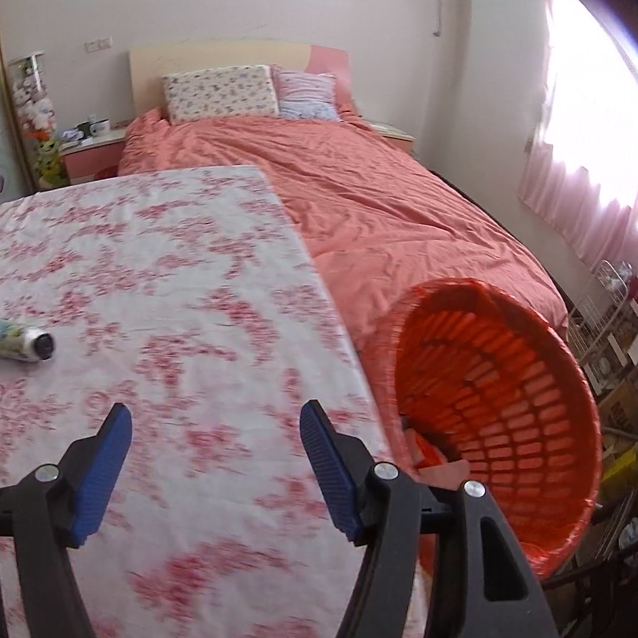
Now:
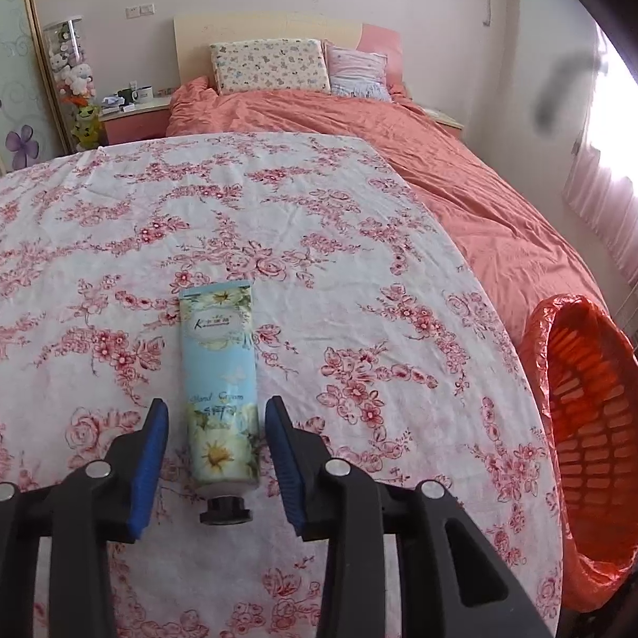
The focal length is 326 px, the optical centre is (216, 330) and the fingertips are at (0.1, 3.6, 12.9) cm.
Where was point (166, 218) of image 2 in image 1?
[68, 252]
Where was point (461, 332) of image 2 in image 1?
[277, 318]
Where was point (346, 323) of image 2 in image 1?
[169, 318]
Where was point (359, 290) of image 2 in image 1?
[188, 293]
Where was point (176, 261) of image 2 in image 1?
[67, 284]
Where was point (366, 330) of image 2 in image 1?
[183, 322]
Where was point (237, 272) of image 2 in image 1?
[103, 289]
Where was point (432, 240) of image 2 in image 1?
[277, 247]
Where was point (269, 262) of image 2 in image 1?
[128, 280]
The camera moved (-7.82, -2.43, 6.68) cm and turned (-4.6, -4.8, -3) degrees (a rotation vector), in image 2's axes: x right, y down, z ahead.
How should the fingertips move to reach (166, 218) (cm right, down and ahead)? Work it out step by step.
Match in image 1: (68, 252)
Lens distortion: too large to triangulate
Depth by eye ≈ 22.3 cm
Right of the camera ≈ -3.6 cm
Down from the camera ≈ -8.1 cm
Offset = (right, down, depth) - fingertips = (-3.6, -8.1, 22.3) - (0.1, 3.6, 12.9) = (-3.7, -11.7, 9.4) cm
Between the fingers? no
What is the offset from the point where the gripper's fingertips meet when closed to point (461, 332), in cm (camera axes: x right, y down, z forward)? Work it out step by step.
Match in image 1: (277, 318)
Lens distortion: too large to triangulate
Depth by eye ≈ 14.6 cm
Right of the camera ≈ 13.9 cm
Down from the camera ≈ 0.1 cm
Offset = (right, down, depth) - fingertips = (13.9, 0.1, 14.6) - (0.1, 3.6, 12.9) = (13.8, -3.5, 1.7) cm
Between the fingers? no
